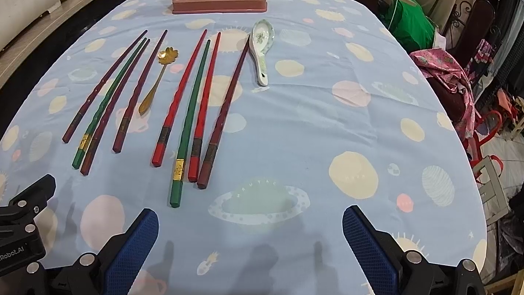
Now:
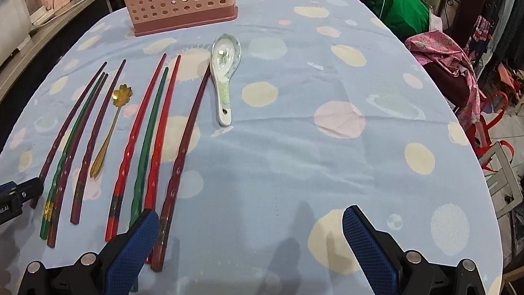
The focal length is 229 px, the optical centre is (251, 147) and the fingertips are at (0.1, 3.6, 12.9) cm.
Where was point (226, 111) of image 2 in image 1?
[264, 75]
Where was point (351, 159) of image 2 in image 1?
[359, 120]
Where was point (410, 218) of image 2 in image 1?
[405, 168]
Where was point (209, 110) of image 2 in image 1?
[249, 74]
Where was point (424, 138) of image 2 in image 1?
[416, 118]
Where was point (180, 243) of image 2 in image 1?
[224, 165]
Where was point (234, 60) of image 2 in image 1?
[268, 41]
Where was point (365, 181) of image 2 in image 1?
[370, 137]
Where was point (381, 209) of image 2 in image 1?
[383, 158]
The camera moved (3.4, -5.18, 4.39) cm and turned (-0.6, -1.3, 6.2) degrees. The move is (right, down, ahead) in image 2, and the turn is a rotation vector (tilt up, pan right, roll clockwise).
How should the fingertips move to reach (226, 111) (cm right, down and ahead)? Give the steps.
Same point in image 1: (264, 75)
Lens distortion: small
With the camera's turn undone = (264, 75) rotated by (0.6, 1.3, -6.2) degrees = (261, 71)
Parallax in y = 71 − 111 = -40 px
Pixels from centre = 71 − 147 = -76 px
Depth = (focal length × move down − pixels from centre × move ahead) / parallax = (229 × (-5.18) − (-76) × 4.39) / (-40) = (-1186.22 − (-333.64)) / (-40) = -852.58 / (-40) = 21.3 cm
Right of the camera = (x − centre x) × depth / focal length = (226 − 251) × 21.3 / 229 = -2.3 cm
Down from the camera = (y − centre y) × depth / focal length = (111 − 147) × 21.3 / 229 = -3.3 cm
From the fingertips = (right, down, depth) − fingertips = (-2.3, -3.3, 21.3) − (0.1, 3.6, 12.9) = (-2.4, -6.9, 8.4) cm
Between the fingers? no
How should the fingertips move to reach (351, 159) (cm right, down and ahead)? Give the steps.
Same point in image 1: (359, 120)
Lens distortion: too large to triangulate
Depth ≈ 17.2 cm
Right of the camera ≈ 8.0 cm
Down from the camera ≈ 1.0 cm
From the fingertips = (right, down, depth) − fingertips = (8.0, 1.0, 17.2) − (0.1, 3.6, 12.9) = (7.9, -2.6, 4.3) cm
Between the fingers? no
